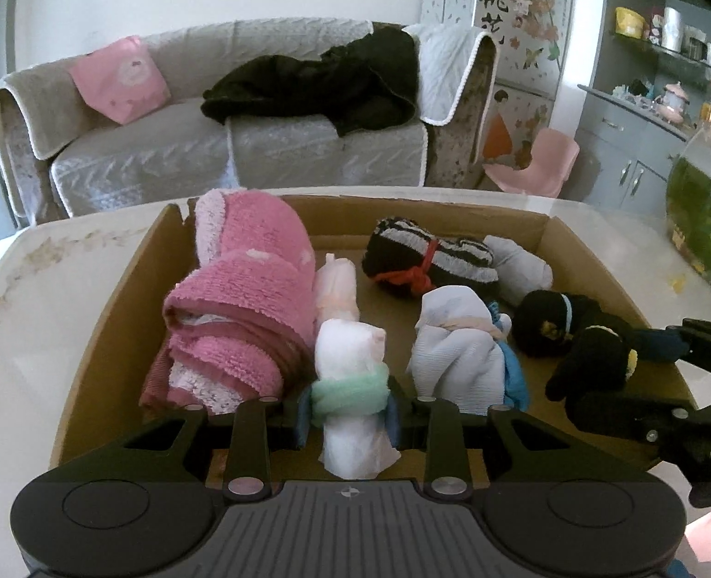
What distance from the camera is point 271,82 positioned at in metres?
0.862

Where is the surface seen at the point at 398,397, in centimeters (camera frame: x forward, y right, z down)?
(11.6, 1.5, 3.8)

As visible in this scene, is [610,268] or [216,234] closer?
[216,234]

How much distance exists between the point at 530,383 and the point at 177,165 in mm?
971

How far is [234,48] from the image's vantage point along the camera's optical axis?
3.538 ft

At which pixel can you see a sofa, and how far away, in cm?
(240, 144), 84.6 cm

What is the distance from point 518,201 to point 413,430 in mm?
411

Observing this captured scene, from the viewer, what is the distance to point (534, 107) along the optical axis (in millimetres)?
1175

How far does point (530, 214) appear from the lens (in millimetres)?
275

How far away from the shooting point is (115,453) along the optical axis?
57mm

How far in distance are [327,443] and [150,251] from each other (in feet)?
0.513

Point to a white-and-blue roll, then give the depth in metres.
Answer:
(461,352), 0.144 metres

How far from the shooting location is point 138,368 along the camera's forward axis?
152mm

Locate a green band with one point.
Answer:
(350, 394)

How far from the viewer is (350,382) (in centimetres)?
13.1

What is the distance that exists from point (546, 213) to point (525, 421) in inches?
15.99

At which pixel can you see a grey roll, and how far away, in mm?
(521,268), 221 mm

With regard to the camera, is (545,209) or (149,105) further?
(149,105)

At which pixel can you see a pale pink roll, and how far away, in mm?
(337, 287), 196 mm

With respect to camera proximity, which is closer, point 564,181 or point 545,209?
point 545,209

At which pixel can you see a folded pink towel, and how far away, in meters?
(249,305), 0.135 meters

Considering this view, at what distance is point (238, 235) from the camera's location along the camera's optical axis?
16.8 cm

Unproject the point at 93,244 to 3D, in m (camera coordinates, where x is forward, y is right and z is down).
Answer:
(0.268, -0.260, -0.048)
